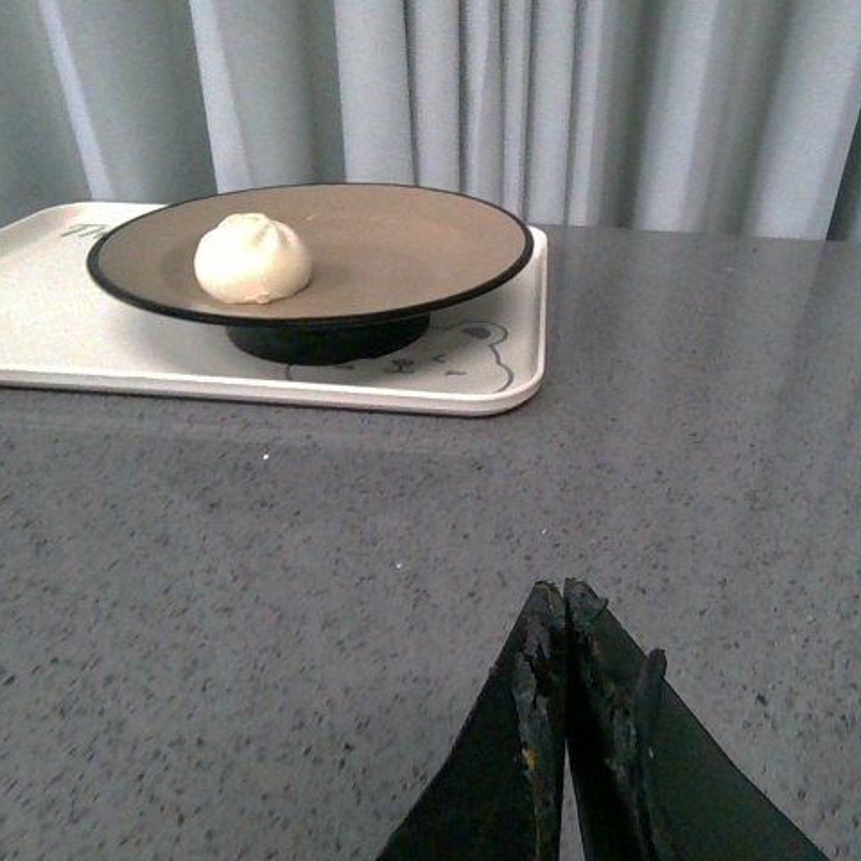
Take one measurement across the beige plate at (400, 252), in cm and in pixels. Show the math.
Physical size ≈ 21.8 cm
Edges: (88, 257), (530, 257)
Size in the image = 530 - 88 = 442 px
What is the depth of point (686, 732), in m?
0.069
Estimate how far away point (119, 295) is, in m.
0.313
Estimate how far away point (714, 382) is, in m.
0.367
